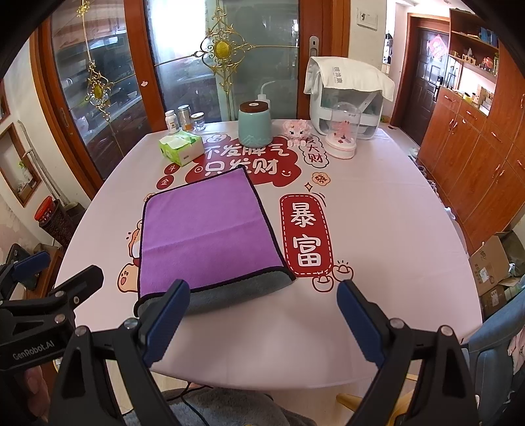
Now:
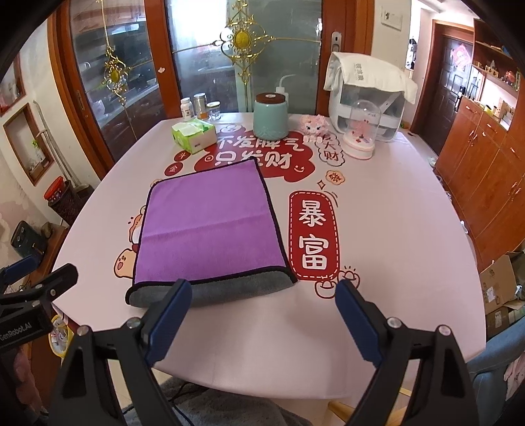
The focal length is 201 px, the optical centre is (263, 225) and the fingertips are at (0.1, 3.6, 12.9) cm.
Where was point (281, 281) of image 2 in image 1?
[280, 280]
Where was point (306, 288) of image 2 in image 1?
[304, 284]
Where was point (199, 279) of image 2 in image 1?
[203, 286]
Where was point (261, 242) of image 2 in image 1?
[257, 246]
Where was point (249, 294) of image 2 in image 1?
[251, 295]
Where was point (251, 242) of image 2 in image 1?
[248, 247]
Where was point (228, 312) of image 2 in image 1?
[234, 314]
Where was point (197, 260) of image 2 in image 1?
[198, 269]
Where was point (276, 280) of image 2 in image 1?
[276, 279]
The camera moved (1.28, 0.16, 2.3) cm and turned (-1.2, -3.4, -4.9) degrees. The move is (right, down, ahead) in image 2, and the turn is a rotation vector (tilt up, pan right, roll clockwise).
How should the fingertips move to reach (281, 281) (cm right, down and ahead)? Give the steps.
Match in image 1: (280, 280)
Lens distortion: small
Corrected for the turn = (280, 280) rotated by (1.2, 3.4, 4.9) degrees = (287, 278)
Disparity in x = 287 - 281 = 6 px, too small to triangulate
Estimated depth ≈ 30.0 cm
Right of the camera ≈ 2.7 cm
Down from the camera ≈ 8.7 cm
From the fingertips = (right, down, depth) - fingertips = (2.7, 8.7, 30.0) - (0.1, 3.6, 12.9) = (2.6, 5.1, 17.1) cm
Between the fingers? no
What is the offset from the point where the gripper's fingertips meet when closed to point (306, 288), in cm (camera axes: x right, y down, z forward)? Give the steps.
Match in image 1: (304, 284)
Lens distortion: small
Corrected for the turn = (304, 284) rotated by (1.2, 3.4, 4.9) degrees = (311, 284)
Disparity in x = 311 - 306 = 5 px, too small to triangulate
Estimated depth ≈ 31.3 cm
Right of the camera ≈ 7.1 cm
Down from the camera ≈ 10.4 cm
From the fingertips = (right, down, depth) - fingertips = (7.1, 10.4, 31.3) - (0.1, 3.6, 12.9) = (7.0, 6.8, 18.4) cm
Between the fingers? no
